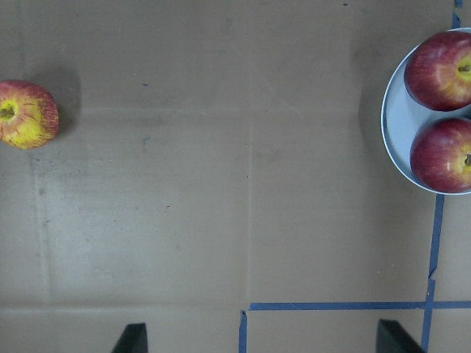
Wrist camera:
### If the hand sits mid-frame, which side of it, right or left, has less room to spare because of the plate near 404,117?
right

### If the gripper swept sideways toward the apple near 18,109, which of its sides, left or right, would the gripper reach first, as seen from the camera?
right

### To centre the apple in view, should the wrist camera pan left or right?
left

